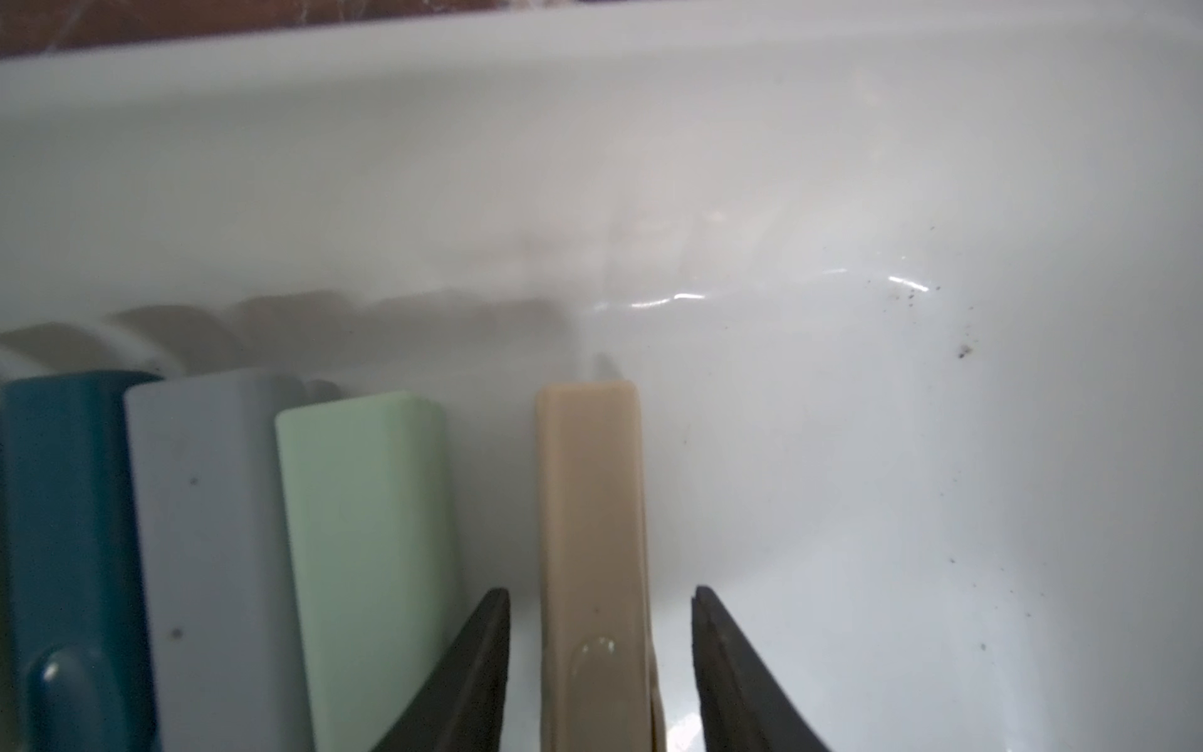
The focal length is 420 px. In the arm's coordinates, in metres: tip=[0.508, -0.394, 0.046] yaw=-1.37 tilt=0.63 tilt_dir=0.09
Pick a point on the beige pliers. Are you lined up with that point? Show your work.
Beige pliers: at (594, 506)
Spot straight below the gripper: (599, 611)
Offset right in the image ≈ -0.002 m
Offset up in the image ≈ 0.023 m
Image right, in the arm's axes = (cos(yaw), sin(yaw)) = (cos(-1.37), sin(-1.37)) = (0.199, -0.980)
Image up, in the arm's axes = (-sin(yaw), cos(yaw)) = (0.980, 0.199)
Move = offset right × image right + offset up × image up = -0.002 × (0.199, -0.980) + 0.023 × (0.980, 0.199) = (0.022, 0.007) m
New position = tip + move = (0.508, -0.394) + (0.022, 0.007) = (0.530, -0.387) m
Length of the move = √(0.022² + 0.007²) = 0.023 m
Lined up (within 0.02 m)? 0.023 ≥ 0.02, so no
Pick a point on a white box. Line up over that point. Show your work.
White box: at (782, 195)
Spot straight below the gripper: (599, 611)
Offset right in the image ≈ 0.049 m
Offset up in the image ≈ 0.097 m
Image right, in the arm's axes = (cos(yaw), sin(yaw)) = (cos(-1.37), sin(-1.37)) = (0.199, -0.980)
Image up, in the arm's axes = (-sin(yaw), cos(yaw)) = (0.980, 0.199)
Move = offset right × image right + offset up × image up = 0.049 × (0.199, -0.980) + 0.097 × (0.980, 0.199) = (0.105, -0.029) m
New position = tip + move = (0.508, -0.394) + (0.105, -0.029) = (0.613, -0.423) m
Length of the move = √(0.105² + (-0.029)²) = 0.109 m
Lined up before moving (within 0.02 m)? 0.109 ≥ 0.02, so no
